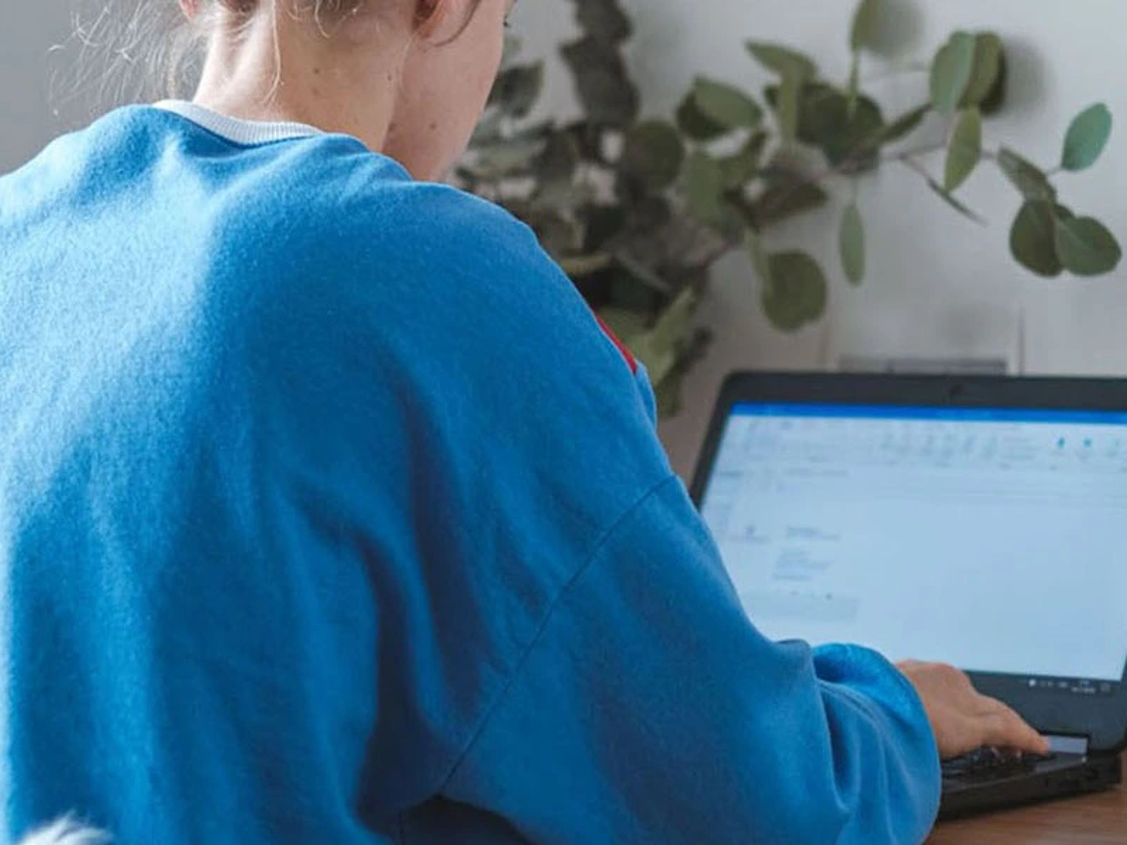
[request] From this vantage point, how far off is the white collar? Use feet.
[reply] 6.5
